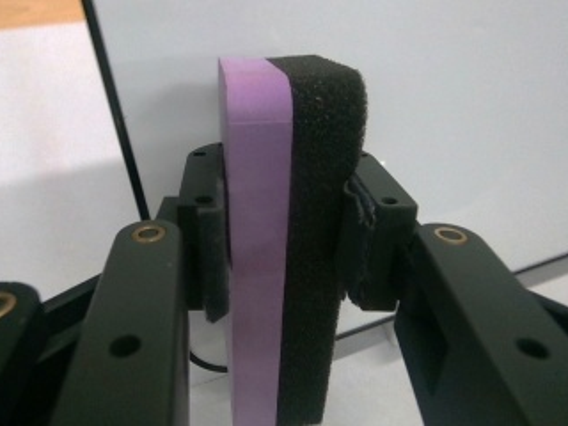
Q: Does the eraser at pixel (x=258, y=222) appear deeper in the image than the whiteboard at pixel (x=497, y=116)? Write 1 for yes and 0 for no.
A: 0
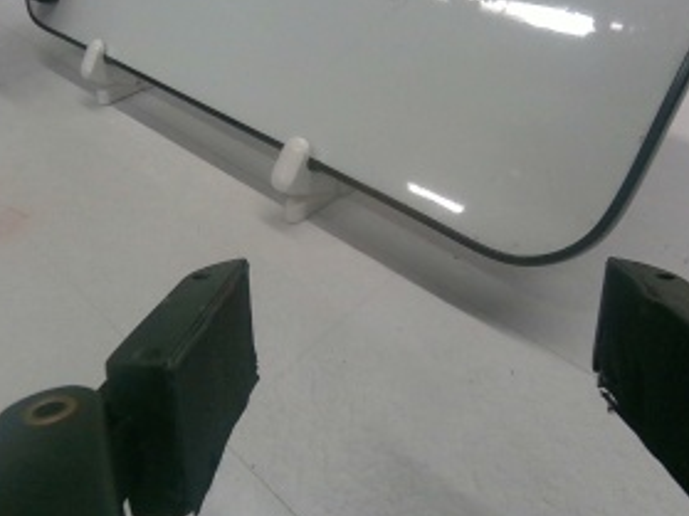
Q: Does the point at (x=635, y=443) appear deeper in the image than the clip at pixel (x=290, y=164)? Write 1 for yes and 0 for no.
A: 0
